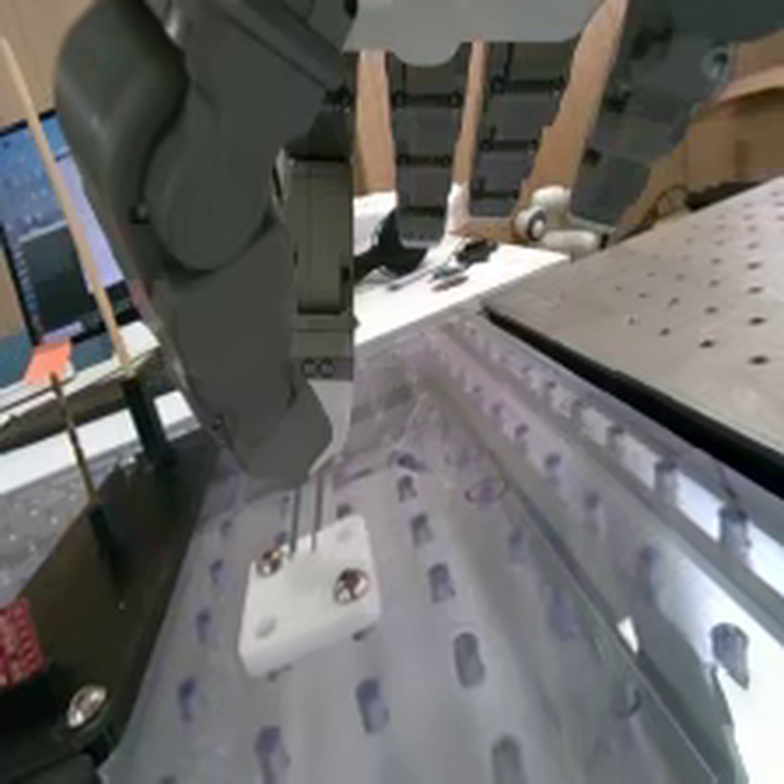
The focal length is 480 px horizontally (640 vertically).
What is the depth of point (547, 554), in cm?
13.4
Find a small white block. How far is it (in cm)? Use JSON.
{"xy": [292, 614], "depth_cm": 13.5}
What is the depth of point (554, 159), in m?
2.628
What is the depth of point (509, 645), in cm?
11.4
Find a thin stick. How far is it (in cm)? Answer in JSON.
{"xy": [117, 348], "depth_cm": 25.9}
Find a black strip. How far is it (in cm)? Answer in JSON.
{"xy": [761, 463], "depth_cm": 14.6}
